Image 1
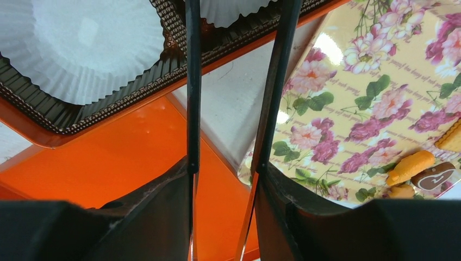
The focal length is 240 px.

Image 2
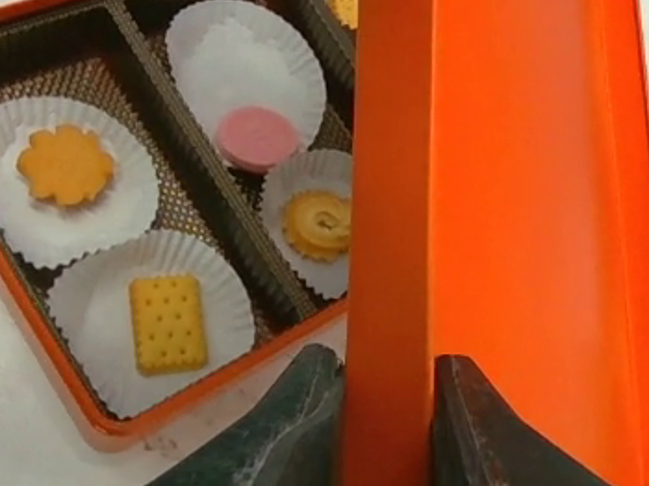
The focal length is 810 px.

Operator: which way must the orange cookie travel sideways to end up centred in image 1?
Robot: left
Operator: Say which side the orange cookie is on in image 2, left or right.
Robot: left
